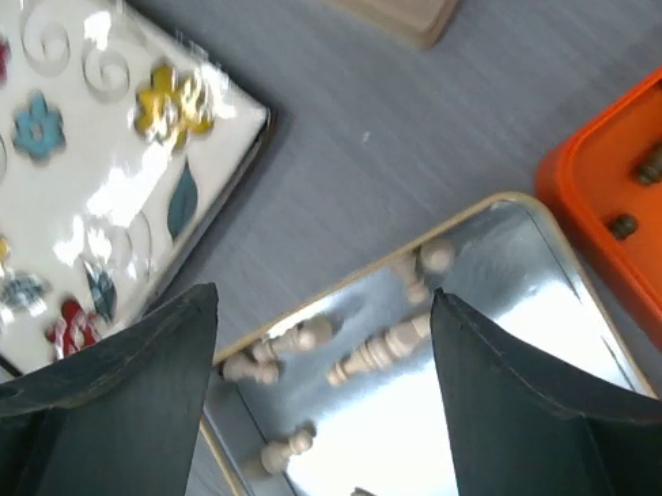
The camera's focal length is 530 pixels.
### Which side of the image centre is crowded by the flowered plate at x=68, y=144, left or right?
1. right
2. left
2. left

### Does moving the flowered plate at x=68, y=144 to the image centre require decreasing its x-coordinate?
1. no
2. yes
1. no

